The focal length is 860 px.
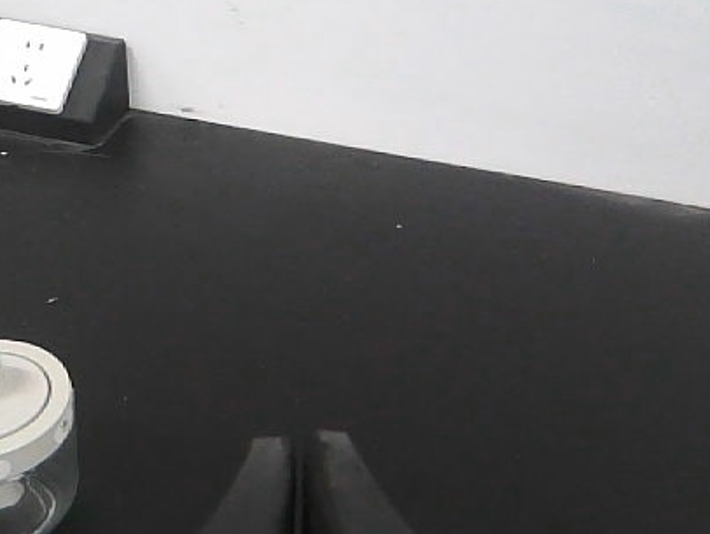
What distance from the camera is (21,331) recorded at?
550 mm

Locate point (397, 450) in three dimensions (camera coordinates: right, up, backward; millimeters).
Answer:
(25, -109, -510)

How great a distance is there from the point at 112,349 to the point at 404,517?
0.708ft

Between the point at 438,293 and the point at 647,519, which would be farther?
the point at 438,293

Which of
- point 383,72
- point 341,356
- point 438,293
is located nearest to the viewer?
point 341,356

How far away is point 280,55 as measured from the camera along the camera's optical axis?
788mm

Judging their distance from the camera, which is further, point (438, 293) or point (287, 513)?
point (438, 293)

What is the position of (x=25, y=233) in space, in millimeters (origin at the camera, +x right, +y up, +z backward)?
(-250, 25, -640)

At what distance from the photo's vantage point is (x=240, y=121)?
83.1cm

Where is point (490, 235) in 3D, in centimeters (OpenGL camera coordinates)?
(11.2, 2.6, -72.3)

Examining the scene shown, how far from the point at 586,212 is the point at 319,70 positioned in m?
0.271

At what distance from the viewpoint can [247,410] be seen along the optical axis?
51.9 cm

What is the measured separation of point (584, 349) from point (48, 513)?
14.89 inches

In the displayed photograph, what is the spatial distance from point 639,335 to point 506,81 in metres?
0.263

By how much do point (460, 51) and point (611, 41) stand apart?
0.123 meters

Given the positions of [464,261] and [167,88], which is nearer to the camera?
[464,261]

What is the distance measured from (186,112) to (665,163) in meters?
0.446

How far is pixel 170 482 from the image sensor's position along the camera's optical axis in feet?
1.528

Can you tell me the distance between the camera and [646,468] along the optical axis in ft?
1.732

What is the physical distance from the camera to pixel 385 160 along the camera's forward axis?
2.667ft

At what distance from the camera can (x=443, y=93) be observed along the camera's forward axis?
78.9 cm

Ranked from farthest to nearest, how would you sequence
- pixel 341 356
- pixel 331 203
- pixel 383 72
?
pixel 383 72, pixel 331 203, pixel 341 356

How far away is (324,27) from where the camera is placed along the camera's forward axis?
76.8 centimetres
